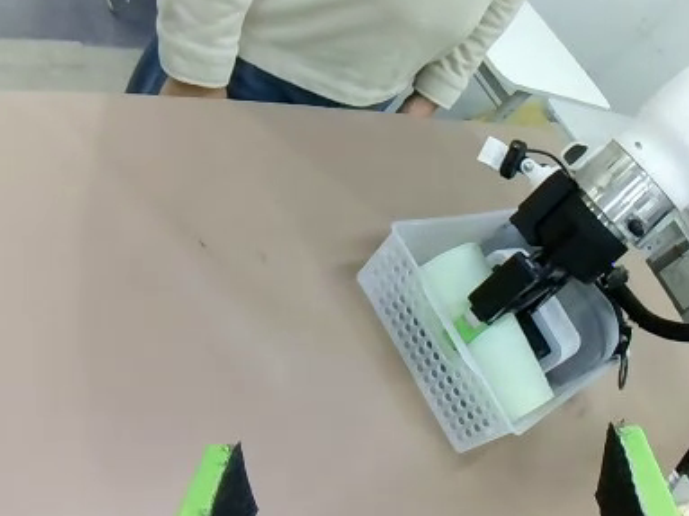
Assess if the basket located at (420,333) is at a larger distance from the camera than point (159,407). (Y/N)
Y.
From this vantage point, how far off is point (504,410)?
Around 0.522 m.
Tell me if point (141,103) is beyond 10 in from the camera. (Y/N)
Y.
